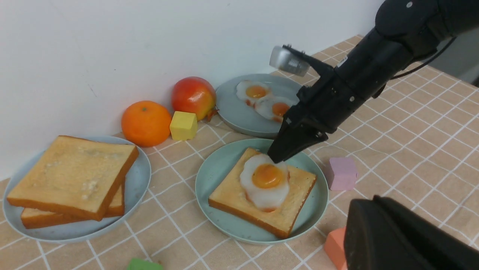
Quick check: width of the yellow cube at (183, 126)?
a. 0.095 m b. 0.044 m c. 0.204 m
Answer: b. 0.044 m
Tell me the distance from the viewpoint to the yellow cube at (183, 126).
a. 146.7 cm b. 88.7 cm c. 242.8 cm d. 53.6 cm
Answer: d. 53.6 cm
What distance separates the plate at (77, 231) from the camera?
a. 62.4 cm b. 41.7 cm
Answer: b. 41.7 cm
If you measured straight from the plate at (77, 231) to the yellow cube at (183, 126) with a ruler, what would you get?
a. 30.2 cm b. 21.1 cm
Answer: b. 21.1 cm
